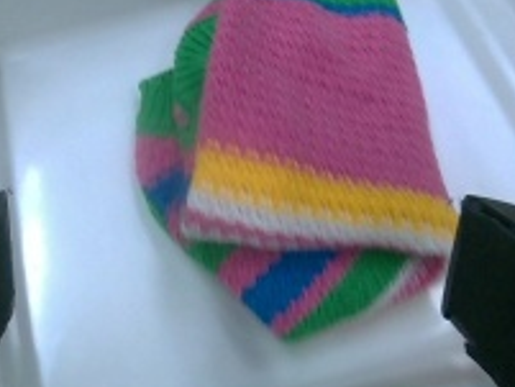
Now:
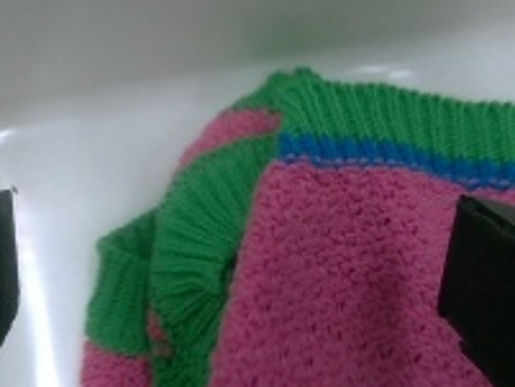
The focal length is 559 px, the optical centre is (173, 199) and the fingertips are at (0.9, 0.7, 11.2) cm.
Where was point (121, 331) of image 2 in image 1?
[158, 123]
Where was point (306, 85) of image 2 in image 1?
out of view
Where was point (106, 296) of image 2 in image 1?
[147, 108]
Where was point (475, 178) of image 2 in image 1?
[352, 12]
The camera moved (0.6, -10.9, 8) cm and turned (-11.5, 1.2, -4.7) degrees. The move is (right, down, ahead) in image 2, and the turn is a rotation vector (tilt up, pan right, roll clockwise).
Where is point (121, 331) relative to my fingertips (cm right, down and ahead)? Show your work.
Same point in image 1: (158, 123)
Lens distortion: small
With the camera's turn undone = (158, 123) rotated by (11.5, -1.2, 4.7) degrees = (157, 2)
Disparity in y = 2 - 331 = -329 px
Pixels from centre = 2 - 199 = -197 px
Depth = (focal length * move down - pixels from centre * move ahead) / disparity = (559 * (-10.9) - (-197) * 8) / (-329) = (-6093.1 - (-1576)) / (-329) = -4517.1 / (-329) = 13.7 cm
Right of the camera = (x - centre x) * depth / focal length = (121 - 173) * 13.7 / 559 = -1.3 cm
Down from the camera = (y - centre y) * depth / focal length = (331 - 199) * 13.7 / 559 = 3.2 cm
From the fingertips = (right, down, depth) - fingertips = (-1.3, 3.2, 13.7) - (0.9, 0.7, 11.2) = (-2.2, 2.5, 2.5) cm
Is that point where the fingertips would close? no
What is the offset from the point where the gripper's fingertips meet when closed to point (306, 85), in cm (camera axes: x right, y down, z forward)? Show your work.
Same point in image 1: out of view, so can't triangulate
Estimated depth ≈ 12.4 cm
Right of the camera = (x - centre x) * depth / focal length = (306 - 173) * 12.4 / 559 = 3.0 cm
Down from the camera = (y - centre y) * depth / focal length = (85 - 199) * 12.4 / 559 = -2.5 cm
From the fingertips = (right, down, depth) - fingertips = (3.0, -2.5, 12.4) - (0.9, 0.7, 11.2) = (2.1, -3.2, 1.2) cm
Is that point where the fingertips would close? no
